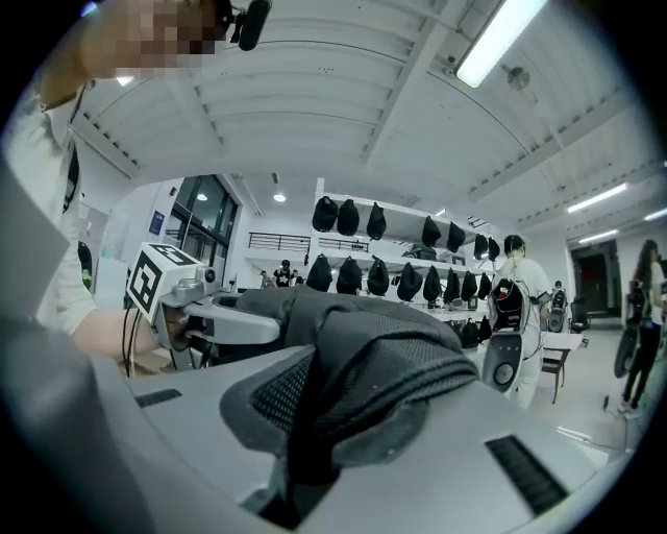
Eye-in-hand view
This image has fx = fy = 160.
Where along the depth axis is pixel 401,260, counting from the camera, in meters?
1.078
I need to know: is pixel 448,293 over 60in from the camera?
no
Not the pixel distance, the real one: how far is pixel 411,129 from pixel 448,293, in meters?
1.733
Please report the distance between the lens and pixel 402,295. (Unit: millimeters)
1027
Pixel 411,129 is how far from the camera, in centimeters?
127.8
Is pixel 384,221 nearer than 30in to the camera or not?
no
